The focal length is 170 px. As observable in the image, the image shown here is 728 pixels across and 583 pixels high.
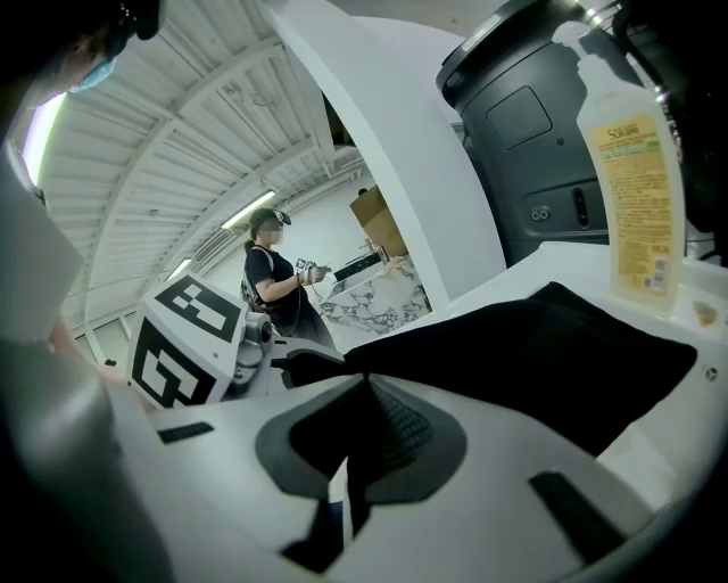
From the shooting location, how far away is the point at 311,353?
165mm

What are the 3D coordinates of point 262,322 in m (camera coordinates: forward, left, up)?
(0.125, 0.085, -0.025)

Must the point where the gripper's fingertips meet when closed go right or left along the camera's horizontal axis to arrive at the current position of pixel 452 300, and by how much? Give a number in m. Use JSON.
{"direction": "right", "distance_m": 0.261}

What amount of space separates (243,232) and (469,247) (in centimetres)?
470.5

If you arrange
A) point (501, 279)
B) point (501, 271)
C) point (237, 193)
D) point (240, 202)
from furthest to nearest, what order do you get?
1. point (240, 202)
2. point (237, 193)
3. point (501, 271)
4. point (501, 279)

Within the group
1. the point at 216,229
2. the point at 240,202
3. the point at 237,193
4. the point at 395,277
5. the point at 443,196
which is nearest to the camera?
the point at 443,196

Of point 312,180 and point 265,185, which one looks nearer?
point 265,185

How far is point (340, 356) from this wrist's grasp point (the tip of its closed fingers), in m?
0.083

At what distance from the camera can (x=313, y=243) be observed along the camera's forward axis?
362.5cm

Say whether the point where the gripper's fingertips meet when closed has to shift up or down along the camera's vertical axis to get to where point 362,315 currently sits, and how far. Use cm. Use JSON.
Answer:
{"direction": "down", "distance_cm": 6.1}

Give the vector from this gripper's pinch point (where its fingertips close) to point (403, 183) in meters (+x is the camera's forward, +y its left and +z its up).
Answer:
(0.297, -0.101, 0.337)

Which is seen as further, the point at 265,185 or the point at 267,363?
the point at 265,185

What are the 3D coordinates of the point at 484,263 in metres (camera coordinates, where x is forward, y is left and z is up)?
(0.466, -0.357, 0.088)

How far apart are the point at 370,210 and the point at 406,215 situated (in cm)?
118.9

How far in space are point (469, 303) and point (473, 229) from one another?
304mm

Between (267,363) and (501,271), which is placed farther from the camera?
(501,271)

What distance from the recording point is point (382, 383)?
3.72 inches

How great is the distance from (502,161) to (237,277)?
16.557 ft

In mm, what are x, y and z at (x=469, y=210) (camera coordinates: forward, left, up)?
(426, -293, 237)

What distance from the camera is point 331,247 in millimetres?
3646

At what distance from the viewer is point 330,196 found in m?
3.454

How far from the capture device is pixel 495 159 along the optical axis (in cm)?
36.1

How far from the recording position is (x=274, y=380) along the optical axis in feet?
0.368

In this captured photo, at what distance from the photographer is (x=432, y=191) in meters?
0.410

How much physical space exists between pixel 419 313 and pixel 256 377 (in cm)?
80.1

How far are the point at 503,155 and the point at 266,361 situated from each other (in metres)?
0.668

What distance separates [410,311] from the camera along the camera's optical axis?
32.35 inches
